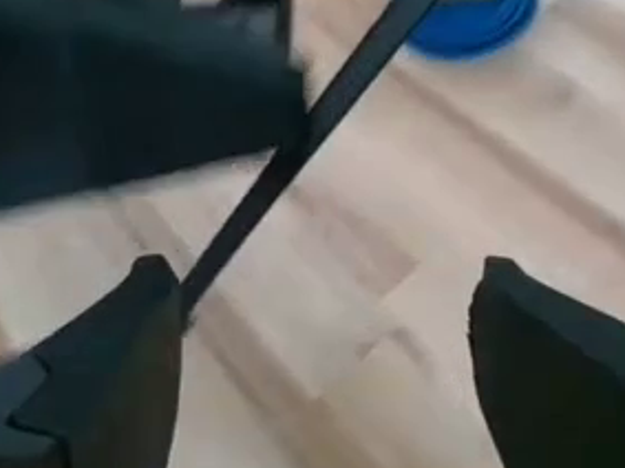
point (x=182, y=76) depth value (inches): 4
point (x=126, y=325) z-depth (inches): 3
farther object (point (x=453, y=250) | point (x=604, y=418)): point (x=453, y=250)
